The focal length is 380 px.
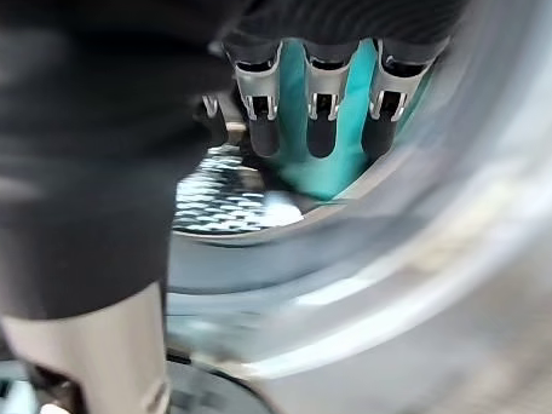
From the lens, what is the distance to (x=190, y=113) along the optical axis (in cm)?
6.7

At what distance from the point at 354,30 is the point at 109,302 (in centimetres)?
8.2

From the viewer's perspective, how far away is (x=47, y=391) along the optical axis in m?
0.105

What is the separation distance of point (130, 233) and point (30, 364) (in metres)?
0.056

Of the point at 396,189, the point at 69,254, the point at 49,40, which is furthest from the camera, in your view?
the point at 396,189

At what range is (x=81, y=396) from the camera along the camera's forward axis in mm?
108

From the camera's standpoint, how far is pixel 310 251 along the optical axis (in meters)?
0.295

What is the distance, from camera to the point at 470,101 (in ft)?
0.897

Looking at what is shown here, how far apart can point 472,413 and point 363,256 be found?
29.1cm

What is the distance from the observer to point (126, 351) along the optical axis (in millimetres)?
104

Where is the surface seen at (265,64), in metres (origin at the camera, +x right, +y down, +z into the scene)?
(-0.004, -0.057, 0.157)

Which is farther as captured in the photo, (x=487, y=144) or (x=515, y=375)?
(x=515, y=375)

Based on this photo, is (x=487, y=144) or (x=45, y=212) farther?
(x=487, y=144)

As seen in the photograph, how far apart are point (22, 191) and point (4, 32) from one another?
2.2 centimetres

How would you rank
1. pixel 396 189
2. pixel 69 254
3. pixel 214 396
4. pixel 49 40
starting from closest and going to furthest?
pixel 49 40, pixel 69 254, pixel 214 396, pixel 396 189

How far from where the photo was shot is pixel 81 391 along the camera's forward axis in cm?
10.7

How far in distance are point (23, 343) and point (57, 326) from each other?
13mm

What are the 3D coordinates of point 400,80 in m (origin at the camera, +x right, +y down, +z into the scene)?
(0.050, -0.050, 0.152)

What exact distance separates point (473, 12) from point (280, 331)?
26.7 cm

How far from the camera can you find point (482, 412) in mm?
419

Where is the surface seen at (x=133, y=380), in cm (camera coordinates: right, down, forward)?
(-4.2, 5.2, 11.3)

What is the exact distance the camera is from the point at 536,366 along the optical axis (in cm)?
39.7

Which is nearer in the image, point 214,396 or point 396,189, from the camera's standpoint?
point 214,396
